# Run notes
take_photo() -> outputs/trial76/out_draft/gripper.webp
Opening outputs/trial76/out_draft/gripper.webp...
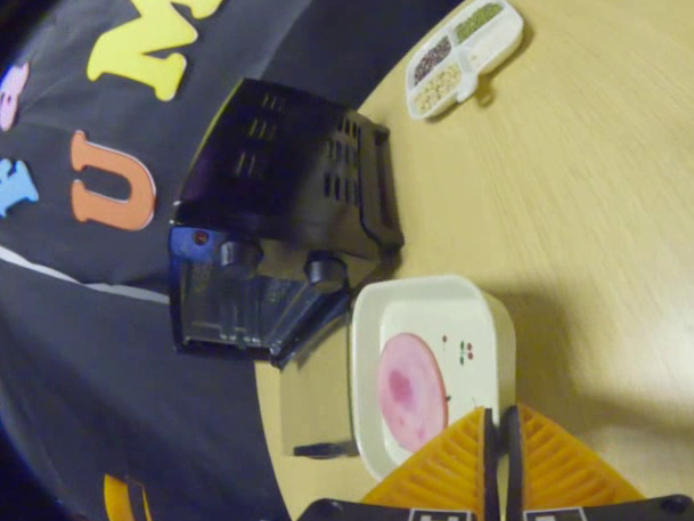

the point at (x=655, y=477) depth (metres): 0.094
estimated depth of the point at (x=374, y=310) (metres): 0.244
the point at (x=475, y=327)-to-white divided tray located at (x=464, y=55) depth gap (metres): 0.120
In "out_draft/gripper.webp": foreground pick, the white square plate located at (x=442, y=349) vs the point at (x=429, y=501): point at (x=429, y=501)
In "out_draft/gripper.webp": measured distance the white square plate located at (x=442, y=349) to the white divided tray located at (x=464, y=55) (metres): 0.297
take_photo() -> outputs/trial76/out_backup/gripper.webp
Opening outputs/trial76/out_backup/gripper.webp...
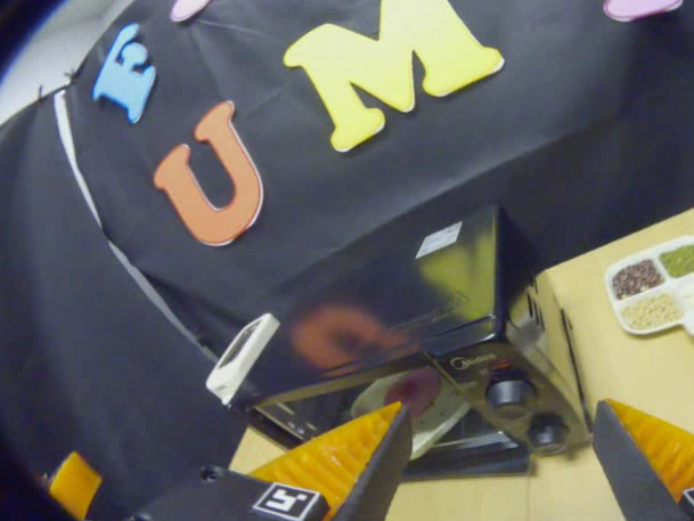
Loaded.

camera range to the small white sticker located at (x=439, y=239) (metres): 0.390
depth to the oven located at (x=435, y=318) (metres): 0.249
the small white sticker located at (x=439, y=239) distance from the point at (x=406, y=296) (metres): 0.110
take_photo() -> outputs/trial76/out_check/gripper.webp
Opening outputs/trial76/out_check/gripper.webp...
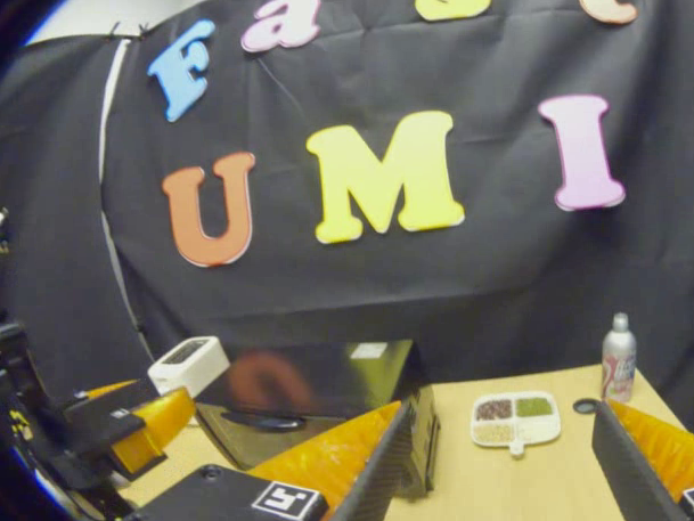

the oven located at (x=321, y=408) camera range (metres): 0.430
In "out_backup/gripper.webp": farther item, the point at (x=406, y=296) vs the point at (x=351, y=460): point at (x=406, y=296)
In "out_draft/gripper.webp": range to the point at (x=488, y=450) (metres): 0.100
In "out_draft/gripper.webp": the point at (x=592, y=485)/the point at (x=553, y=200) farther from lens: point at (x=553, y=200)
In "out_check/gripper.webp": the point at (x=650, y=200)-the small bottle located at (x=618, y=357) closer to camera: small bottle located at (x=618, y=357)
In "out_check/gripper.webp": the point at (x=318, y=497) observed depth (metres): 0.078
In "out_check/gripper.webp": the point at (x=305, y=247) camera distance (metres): 0.868
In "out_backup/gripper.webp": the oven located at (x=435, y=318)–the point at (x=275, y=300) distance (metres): 0.678
